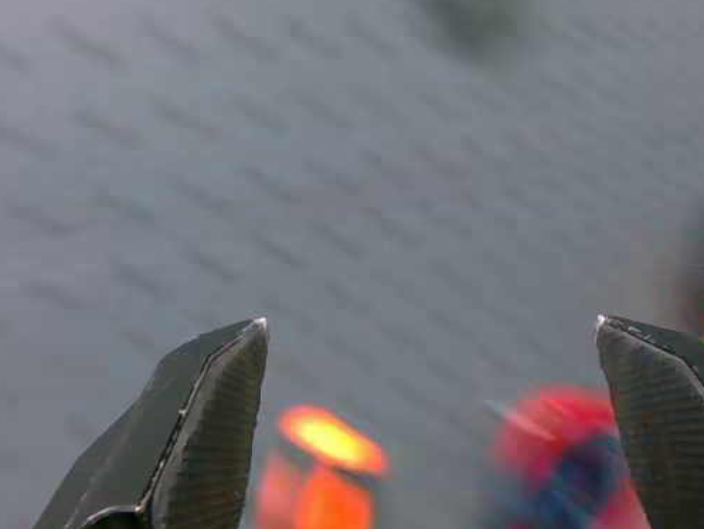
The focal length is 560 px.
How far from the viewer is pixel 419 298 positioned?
0.812 ft

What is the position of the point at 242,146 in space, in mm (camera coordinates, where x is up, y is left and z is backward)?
(44, 40, -212)

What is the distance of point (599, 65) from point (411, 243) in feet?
0.445

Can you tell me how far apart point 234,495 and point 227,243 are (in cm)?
13.8

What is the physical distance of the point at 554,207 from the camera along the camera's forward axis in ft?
0.895

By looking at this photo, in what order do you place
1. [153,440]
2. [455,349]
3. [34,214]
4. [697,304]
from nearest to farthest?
[153,440], [34,214], [455,349], [697,304]

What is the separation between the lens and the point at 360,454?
24.3cm

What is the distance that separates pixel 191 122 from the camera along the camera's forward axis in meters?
0.205

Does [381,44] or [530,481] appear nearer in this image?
[381,44]

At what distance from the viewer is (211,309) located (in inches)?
8.41

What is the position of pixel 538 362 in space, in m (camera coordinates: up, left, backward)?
(-0.050, -0.095, -0.280)

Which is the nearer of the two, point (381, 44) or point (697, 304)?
point (381, 44)

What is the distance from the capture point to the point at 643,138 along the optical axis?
29.2 centimetres

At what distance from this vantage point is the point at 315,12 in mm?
217

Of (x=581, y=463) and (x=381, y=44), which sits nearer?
(x=381, y=44)

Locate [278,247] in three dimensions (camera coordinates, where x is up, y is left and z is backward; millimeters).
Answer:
(6, 28, -221)

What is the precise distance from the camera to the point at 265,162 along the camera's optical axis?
21.6cm

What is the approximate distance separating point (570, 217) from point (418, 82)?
0.106m

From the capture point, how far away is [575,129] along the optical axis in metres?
0.273

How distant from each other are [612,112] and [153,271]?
232 millimetres

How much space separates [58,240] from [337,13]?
0.132m

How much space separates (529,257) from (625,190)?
7.2cm

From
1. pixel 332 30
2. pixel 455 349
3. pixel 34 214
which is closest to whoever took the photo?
pixel 34 214
